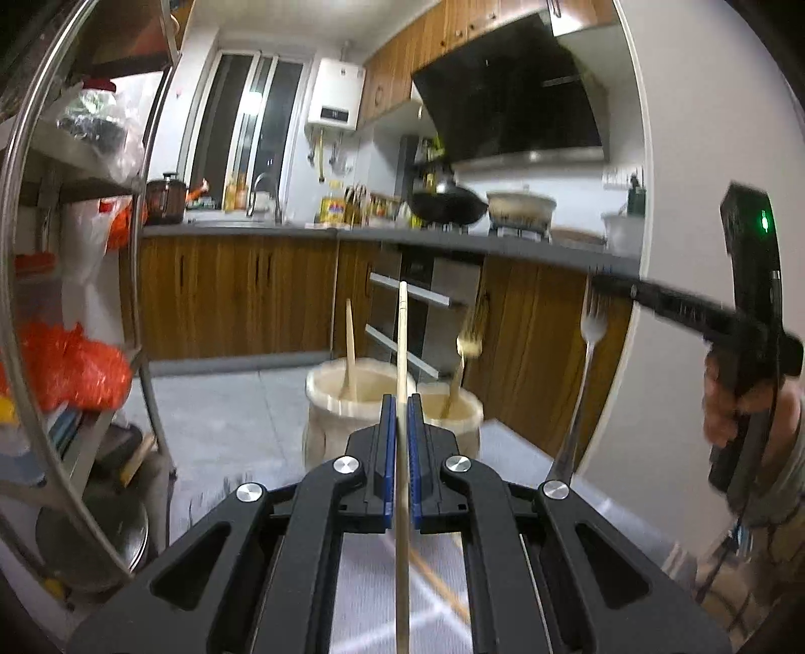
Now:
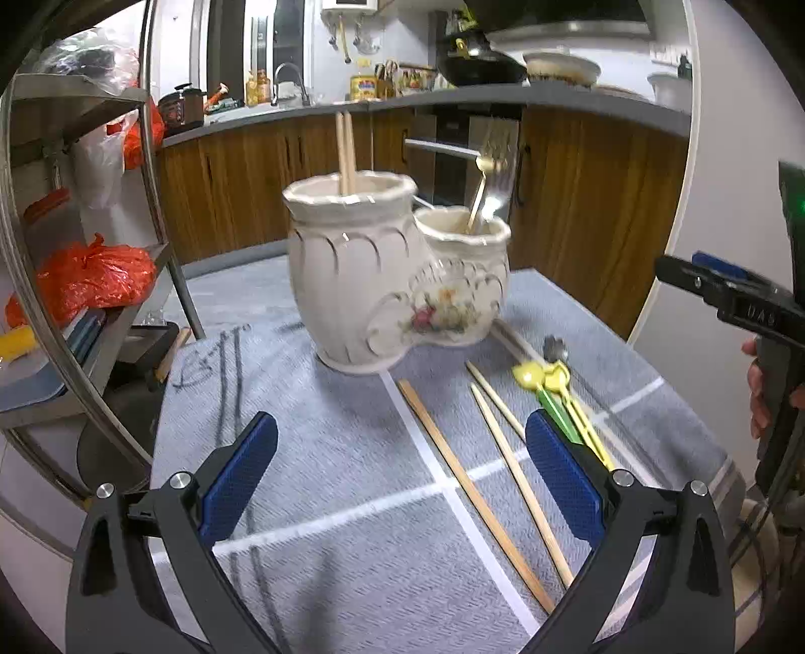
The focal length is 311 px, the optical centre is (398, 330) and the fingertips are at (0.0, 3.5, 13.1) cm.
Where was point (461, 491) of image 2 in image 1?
[454, 613]
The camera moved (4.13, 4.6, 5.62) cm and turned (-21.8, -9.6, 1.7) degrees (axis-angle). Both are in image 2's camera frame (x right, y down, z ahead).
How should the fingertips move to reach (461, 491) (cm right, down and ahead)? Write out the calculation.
Match in image 1: (454, 613)
Lens distortion: too large to triangulate
Depth ~ 16.0 cm
Right of the camera ~ 3.6 cm
Down from the camera ~ 9.4 cm
Offset = (right, down, depth) - fingertips = (3.6, 9.4, 16.0) - (0.0, 3.5, 13.1) = (3.6, 5.9, 2.9) cm
Between the fingers? no
